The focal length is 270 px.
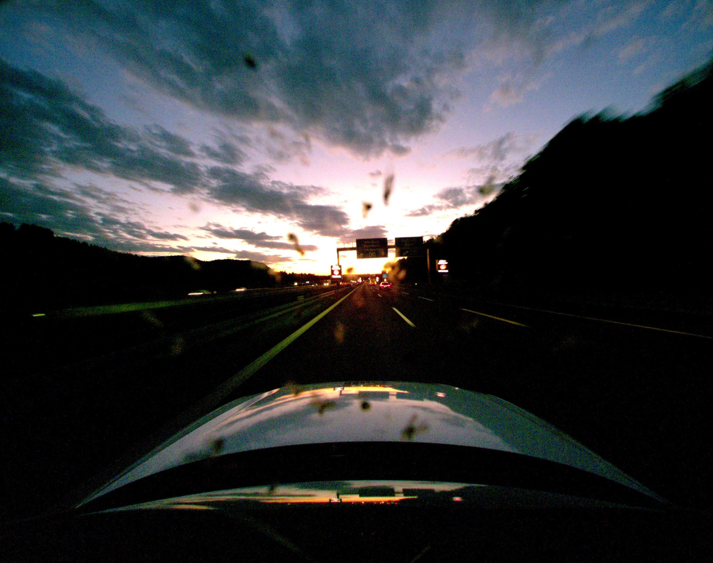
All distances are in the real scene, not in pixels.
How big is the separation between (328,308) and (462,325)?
8931 millimetres

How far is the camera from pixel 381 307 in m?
16.1

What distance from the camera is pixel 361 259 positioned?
46.7 meters

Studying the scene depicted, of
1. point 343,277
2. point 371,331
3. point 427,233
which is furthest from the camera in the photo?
point 427,233

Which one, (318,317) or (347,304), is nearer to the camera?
(318,317)

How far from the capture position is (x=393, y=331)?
8.17m

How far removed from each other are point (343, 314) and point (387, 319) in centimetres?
284

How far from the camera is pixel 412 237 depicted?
4655cm

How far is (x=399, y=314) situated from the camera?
1226cm

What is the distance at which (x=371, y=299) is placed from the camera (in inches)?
910

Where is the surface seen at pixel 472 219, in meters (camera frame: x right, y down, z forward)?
(17.48, -9.40, 42.08)

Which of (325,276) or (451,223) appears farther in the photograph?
(451,223)

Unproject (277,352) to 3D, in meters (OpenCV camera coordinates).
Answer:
(-1.85, 1.59, 5.90)

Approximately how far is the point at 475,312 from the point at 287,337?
29.7 ft

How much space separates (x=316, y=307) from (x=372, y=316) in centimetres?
405

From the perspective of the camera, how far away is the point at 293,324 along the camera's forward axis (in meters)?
9.83

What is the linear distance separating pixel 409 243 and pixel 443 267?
744 centimetres

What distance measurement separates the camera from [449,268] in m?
42.3

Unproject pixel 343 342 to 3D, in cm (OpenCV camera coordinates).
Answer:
(-46, 157, 685)

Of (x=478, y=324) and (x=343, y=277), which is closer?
(x=478, y=324)

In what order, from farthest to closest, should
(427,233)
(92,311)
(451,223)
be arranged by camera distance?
(451,223), (427,233), (92,311)

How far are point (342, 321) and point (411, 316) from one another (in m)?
3.12

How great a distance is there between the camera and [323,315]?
1225cm
